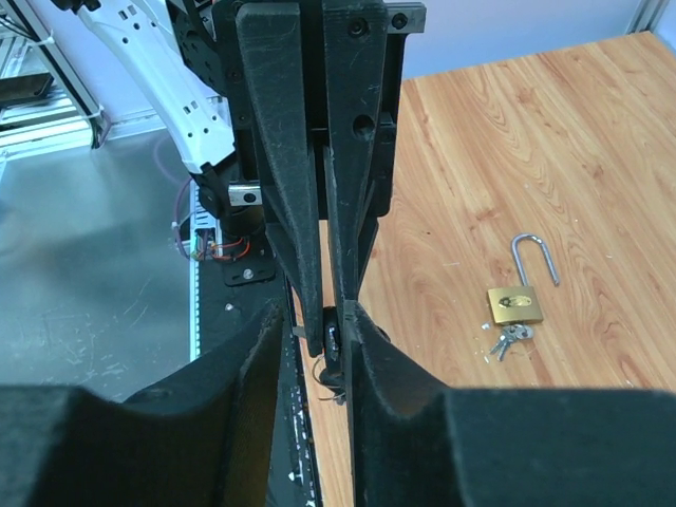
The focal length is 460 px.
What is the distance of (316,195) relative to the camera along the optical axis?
16.5cm

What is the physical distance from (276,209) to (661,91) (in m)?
0.81

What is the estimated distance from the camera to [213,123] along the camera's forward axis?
0.51 m

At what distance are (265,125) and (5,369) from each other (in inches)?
23.98

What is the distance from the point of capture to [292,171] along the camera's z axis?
0.16 m

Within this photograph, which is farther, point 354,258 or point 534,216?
point 534,216

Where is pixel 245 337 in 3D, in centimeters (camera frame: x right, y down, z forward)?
(-2.2, 2.0, 10.6)

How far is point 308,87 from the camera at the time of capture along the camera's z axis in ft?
0.54

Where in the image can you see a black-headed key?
(333, 340)

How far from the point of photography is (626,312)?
542mm

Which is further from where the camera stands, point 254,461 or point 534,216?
point 534,216

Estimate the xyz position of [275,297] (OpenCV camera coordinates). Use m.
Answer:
(-0.082, 0.057, 0.596)

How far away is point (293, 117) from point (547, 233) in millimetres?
540

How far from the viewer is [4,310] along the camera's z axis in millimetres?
626

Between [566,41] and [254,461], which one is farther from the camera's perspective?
[566,41]

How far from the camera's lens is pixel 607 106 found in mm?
729

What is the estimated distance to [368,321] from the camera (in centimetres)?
11.8

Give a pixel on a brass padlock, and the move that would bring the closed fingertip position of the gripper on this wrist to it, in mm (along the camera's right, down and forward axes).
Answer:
(514, 304), offset (219, 42, 395)

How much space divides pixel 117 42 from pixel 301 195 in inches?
15.38
